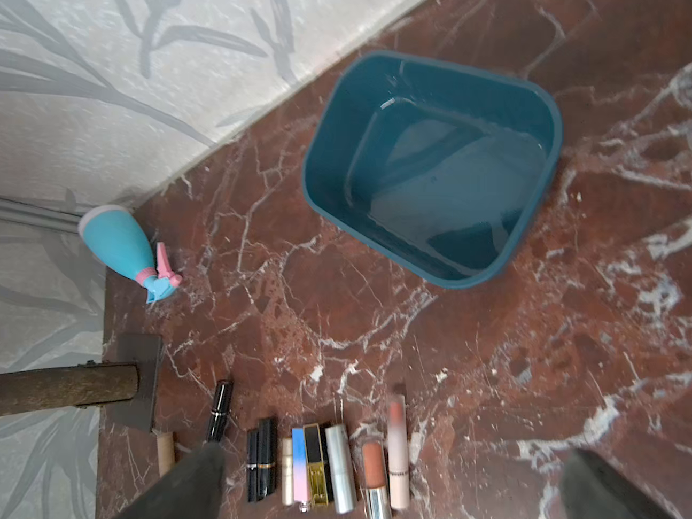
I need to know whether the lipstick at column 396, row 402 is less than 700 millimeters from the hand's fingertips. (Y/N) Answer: Y
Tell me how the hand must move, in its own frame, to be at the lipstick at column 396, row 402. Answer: 5 millimeters to the right, 191 millimeters down and 198 millimeters forward
